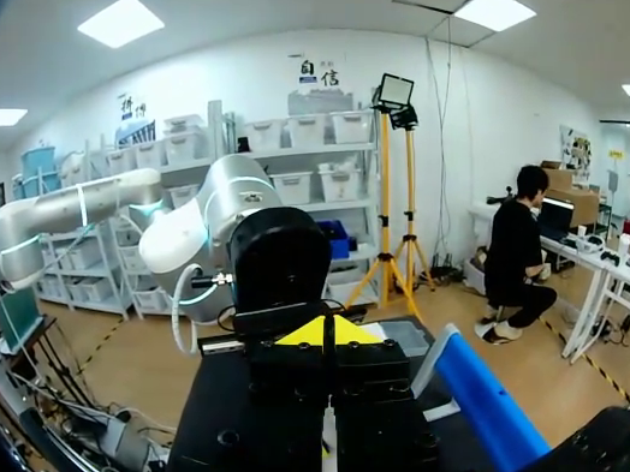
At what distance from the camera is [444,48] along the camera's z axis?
1.930 meters

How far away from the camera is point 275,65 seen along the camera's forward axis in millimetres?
1958

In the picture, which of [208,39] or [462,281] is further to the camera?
[462,281]

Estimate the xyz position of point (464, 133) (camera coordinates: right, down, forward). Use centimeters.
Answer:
(159.4, -109.4, 222.1)

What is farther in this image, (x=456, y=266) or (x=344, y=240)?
(x=456, y=266)

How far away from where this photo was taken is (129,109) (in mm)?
1944

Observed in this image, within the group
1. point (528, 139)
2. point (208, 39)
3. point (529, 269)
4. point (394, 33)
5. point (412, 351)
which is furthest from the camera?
point (528, 139)

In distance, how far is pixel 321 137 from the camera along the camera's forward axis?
1.729m

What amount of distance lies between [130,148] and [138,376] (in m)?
1.796

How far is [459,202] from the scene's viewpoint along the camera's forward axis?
95.48 inches

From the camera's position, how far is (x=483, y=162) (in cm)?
231.9

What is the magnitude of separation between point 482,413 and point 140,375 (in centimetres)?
206.5

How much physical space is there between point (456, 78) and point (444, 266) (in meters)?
2.119

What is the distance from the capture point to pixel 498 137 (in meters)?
2.240

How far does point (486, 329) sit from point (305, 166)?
199.6 cm

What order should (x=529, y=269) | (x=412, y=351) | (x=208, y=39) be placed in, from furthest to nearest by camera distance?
(x=208, y=39)
(x=529, y=269)
(x=412, y=351)

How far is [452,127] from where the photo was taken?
7.216 feet

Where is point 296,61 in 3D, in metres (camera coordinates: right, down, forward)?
(-0.199, -1.613, 1.957)

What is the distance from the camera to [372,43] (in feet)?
6.306

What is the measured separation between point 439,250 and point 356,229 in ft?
3.238

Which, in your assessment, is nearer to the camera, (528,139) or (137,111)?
(137,111)

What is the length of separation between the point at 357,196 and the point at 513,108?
2522 mm

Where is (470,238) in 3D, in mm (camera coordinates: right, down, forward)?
(1798, 40, 2550)
